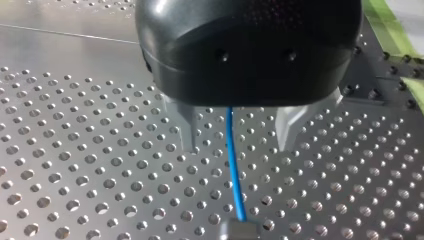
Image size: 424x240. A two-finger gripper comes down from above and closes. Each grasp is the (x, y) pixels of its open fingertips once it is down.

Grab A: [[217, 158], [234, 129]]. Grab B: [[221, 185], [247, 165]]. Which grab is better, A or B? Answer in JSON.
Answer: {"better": "A", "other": "slips"}

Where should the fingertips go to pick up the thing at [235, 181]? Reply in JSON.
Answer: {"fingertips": [[216, 176], [252, 174]]}

